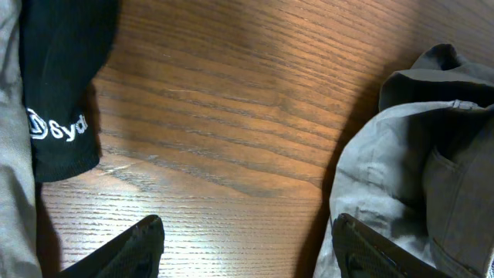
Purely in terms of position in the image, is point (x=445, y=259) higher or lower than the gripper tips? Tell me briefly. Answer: Point (x=445, y=259) is lower in the image.
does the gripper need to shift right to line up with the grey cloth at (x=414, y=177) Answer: yes
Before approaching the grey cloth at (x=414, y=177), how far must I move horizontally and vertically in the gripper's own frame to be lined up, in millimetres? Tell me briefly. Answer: The gripper should go 141 mm right and 51 mm down.
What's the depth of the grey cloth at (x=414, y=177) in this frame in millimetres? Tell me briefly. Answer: It's about 212 mm away.
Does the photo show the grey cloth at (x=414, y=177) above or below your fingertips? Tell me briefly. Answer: In the photo, the grey cloth at (x=414, y=177) is above the fingertips.
